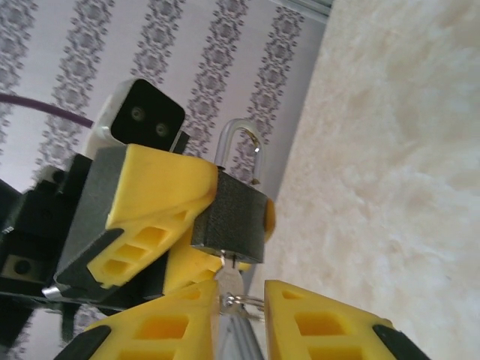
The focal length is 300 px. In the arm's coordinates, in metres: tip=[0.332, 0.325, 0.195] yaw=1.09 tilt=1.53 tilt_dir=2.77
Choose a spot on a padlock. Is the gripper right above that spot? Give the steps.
Padlock: at (232, 217)
Where the gripper would land: right of the image
Offset right in the image: about 0.010 m (measured parallel to the ground, though from here the point appears left of the landing spot)
Offset up in the image: about 0.023 m
Image right, in the arm's axes = (cos(yaw), sin(yaw)) = (cos(1.09), sin(1.09)) = (0.462, 0.887)
Image up, in the arm's axes = (-sin(yaw), cos(yaw)) = (-0.887, 0.462)
Move = offset right * image right + offset up * image up = 0.010 * (0.462, 0.887) + 0.023 * (-0.887, 0.462) = (-0.016, 0.019) m
Goal = tip + move = (0.332, 0.325) + (-0.016, 0.019) = (0.316, 0.344) m
Length of the move = sqrt((-0.016)^2 + 0.019^2) = 0.025 m
Lined up (within 0.02 m)? 0.025 >= 0.02, so no
